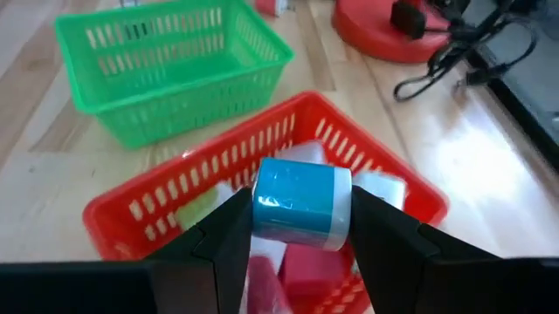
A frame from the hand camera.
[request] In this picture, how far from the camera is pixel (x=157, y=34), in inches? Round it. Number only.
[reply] 10
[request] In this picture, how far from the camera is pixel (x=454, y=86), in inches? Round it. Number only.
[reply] 13
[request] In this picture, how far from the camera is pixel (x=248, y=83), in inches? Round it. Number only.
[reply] 8
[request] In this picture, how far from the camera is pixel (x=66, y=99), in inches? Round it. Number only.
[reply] 9
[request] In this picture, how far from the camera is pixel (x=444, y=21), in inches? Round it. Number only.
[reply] 13
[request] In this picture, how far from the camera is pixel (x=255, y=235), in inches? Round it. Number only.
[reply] 4
